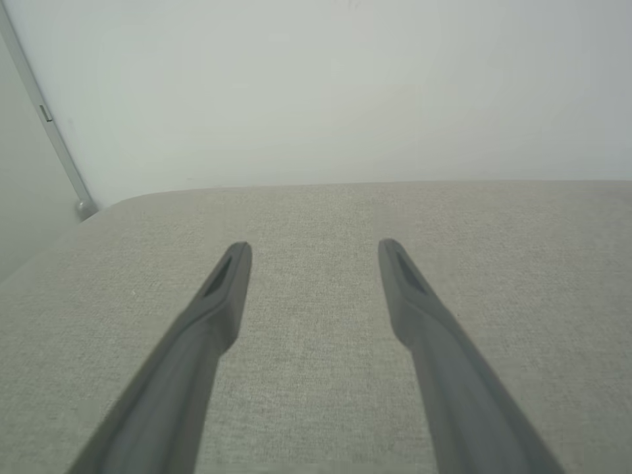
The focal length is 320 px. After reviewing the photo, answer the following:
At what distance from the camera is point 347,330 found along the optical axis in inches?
9.65

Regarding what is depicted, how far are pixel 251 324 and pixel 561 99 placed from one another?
0.67m

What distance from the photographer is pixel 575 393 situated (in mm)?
190

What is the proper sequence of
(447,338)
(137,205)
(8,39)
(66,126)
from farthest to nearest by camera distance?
(66,126), (8,39), (137,205), (447,338)

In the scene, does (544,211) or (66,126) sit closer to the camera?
(544,211)

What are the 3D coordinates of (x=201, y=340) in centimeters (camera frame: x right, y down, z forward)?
(-2.6, 2.4, 7.5)

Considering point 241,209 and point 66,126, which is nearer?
point 241,209

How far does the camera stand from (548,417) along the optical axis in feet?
0.59

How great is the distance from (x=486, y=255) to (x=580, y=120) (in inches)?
19.61

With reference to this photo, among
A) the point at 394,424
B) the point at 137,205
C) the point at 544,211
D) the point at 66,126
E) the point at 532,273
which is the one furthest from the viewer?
the point at 66,126

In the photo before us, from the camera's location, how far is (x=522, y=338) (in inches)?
8.81

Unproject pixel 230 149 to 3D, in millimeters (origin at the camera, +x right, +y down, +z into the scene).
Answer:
(-185, -192, 699)

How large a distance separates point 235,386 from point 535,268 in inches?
10.61

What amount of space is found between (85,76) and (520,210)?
2.727ft

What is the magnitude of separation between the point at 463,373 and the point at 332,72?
622 mm

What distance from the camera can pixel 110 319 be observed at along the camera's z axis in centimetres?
27.7

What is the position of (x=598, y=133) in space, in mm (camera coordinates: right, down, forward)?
(551, -201, 575)

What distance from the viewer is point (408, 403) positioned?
0.20 meters

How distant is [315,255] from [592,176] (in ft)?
2.18

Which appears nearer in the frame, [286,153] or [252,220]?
[252,220]

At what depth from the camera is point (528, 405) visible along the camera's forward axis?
7.38 inches

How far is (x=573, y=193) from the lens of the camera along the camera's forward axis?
1.301 ft

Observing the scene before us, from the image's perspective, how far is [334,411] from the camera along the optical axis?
0.655 feet
